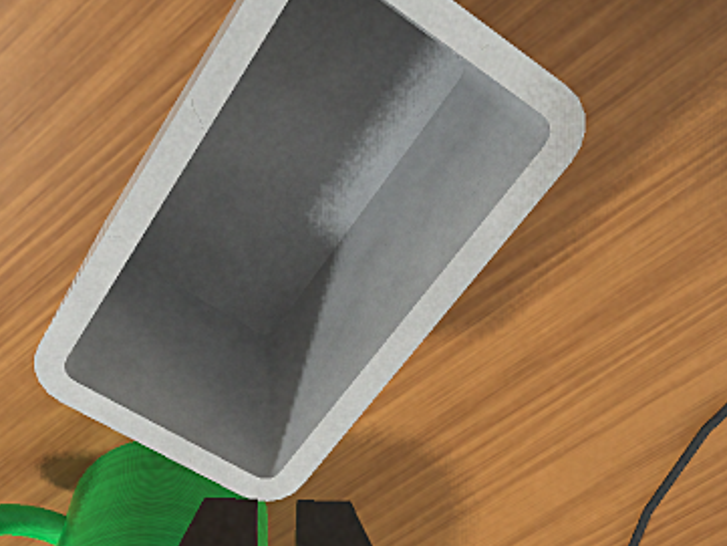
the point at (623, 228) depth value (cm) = 25.1
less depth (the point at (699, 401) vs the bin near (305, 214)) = bin near (305, 214)
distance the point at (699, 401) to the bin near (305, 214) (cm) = 14.6
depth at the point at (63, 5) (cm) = 20.7
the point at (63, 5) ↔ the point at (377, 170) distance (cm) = 9.5
